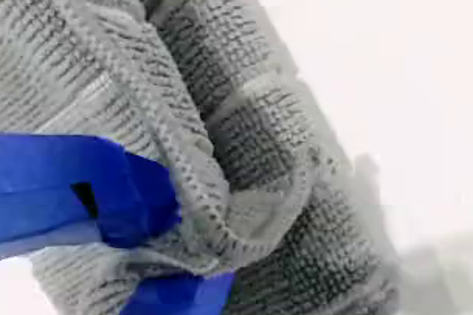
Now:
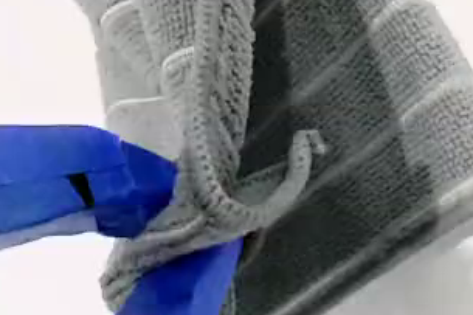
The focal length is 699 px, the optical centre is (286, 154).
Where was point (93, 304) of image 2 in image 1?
out of view
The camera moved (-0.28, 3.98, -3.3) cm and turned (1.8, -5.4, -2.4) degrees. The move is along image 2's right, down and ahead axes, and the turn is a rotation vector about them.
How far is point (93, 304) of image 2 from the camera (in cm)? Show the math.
In image 1: out of view, so can't triangulate
Depth by eye ~ 24.7 cm
